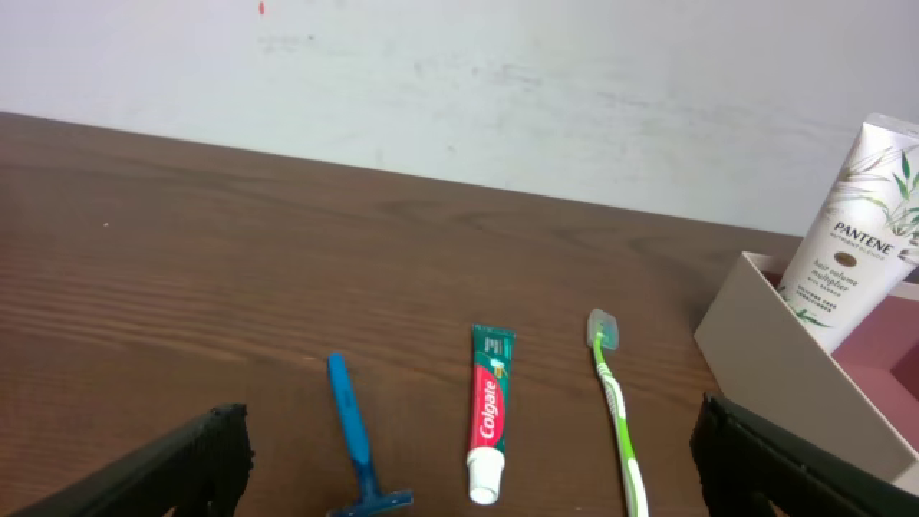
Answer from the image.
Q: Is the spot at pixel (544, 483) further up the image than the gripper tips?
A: no
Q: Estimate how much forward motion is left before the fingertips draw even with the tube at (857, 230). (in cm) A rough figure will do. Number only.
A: 21
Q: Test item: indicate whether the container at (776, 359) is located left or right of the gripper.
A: right
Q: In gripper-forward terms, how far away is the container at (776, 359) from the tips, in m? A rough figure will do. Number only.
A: 0.18
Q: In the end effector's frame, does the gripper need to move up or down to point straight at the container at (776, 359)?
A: down
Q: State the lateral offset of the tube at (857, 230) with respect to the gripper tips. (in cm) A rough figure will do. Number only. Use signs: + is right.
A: 25
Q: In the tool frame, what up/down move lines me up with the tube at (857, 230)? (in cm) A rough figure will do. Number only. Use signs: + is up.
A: -4
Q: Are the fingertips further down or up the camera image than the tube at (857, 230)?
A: down
